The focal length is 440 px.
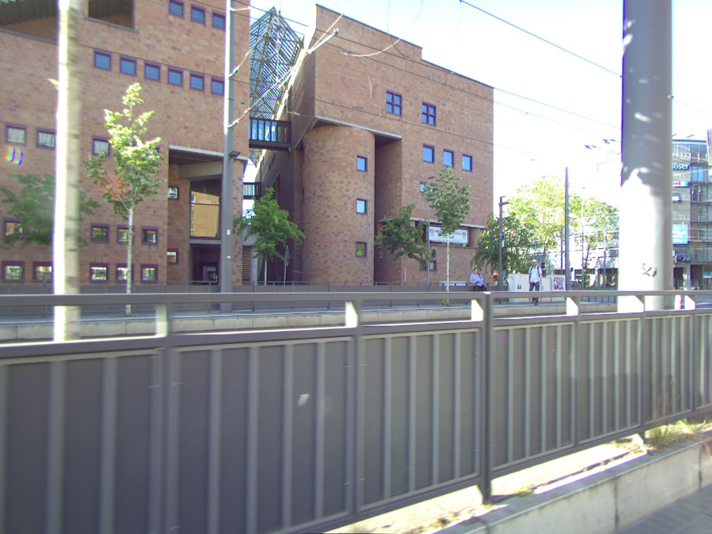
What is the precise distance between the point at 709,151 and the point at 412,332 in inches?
254

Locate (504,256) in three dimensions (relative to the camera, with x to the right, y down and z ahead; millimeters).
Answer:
(11968, -848, 35645)

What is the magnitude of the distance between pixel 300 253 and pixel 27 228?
20161mm

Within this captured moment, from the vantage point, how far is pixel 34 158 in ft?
69.8

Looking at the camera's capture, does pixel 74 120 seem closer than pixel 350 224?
Yes

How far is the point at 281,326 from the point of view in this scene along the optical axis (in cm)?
1162

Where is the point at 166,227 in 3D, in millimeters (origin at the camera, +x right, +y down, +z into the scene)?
(-12102, -2440, 27757)

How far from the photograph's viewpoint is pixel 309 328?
36.2 ft

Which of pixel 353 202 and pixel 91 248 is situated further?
pixel 353 202

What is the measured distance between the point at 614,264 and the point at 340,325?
8.66 metres

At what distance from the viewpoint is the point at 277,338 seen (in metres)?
8.93

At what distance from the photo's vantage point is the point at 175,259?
2804 cm

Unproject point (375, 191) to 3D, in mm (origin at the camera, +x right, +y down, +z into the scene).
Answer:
(1771, -6689, 40210)

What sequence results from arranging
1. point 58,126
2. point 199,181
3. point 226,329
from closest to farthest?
point 58,126
point 226,329
point 199,181

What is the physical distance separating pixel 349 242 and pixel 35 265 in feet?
66.5

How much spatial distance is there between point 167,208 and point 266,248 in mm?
8410

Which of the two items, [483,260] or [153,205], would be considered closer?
[153,205]

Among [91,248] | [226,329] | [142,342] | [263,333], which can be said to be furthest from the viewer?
[91,248]

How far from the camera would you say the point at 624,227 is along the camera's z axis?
11.2ft

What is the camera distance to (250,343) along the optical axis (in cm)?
830

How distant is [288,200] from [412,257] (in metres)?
13.5

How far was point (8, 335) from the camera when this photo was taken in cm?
879

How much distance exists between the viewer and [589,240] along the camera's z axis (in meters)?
72.9
